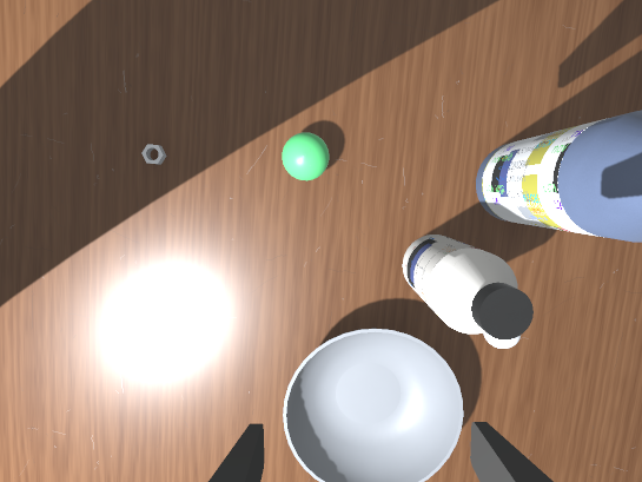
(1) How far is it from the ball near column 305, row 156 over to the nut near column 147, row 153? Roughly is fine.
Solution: Approx. 14 centimeters
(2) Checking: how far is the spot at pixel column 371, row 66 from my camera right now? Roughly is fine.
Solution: Approx. 37 centimeters
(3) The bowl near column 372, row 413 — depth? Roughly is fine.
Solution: Approx. 40 centimeters
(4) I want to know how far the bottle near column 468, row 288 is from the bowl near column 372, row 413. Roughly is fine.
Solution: Approx. 20 centimeters
